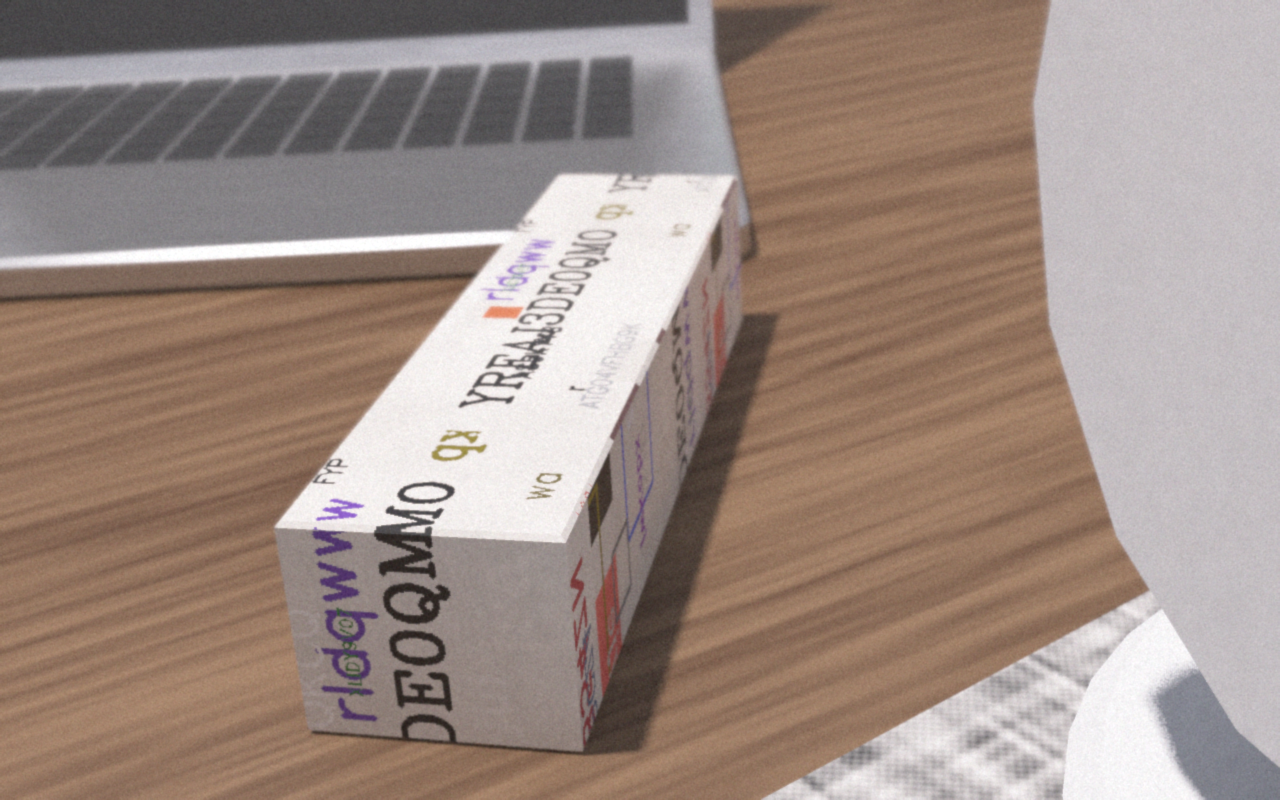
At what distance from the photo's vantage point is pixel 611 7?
2.028ft

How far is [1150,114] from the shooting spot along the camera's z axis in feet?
0.48

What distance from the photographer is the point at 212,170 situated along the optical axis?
0.50 meters

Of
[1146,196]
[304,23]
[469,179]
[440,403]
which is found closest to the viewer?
[1146,196]

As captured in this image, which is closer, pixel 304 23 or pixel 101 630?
pixel 101 630

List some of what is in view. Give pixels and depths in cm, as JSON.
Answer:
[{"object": "box", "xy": [518, 474], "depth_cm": 24.3}]

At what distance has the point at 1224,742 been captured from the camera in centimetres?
17.9

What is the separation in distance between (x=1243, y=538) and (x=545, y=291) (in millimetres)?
188

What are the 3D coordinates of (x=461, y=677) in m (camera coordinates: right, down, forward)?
(-0.026, 0.041, 0.238)

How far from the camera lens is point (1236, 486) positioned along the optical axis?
143 millimetres

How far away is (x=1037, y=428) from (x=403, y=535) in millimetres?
155

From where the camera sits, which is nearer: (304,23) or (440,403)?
(440,403)

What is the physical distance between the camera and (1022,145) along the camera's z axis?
51.8 centimetres

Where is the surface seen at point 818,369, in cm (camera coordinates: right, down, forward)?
(4.1, -0.7, 36.5)

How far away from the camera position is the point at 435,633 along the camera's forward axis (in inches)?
9.28

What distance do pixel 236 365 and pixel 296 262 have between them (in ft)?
0.17

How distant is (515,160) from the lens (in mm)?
490

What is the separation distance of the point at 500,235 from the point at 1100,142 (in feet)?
0.94
